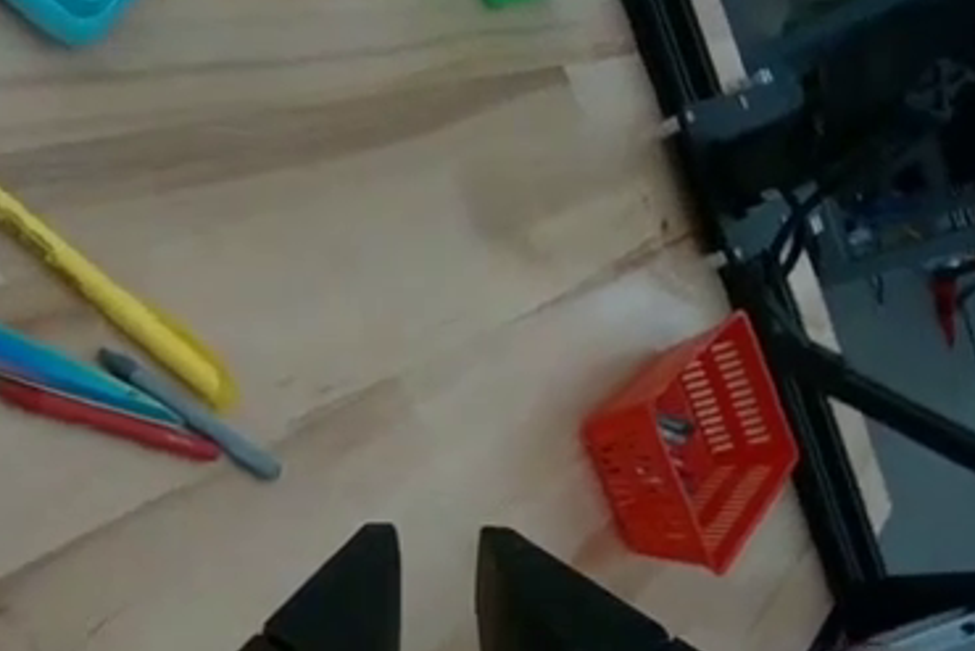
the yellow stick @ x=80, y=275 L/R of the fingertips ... left
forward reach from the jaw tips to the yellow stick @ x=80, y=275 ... 217 mm
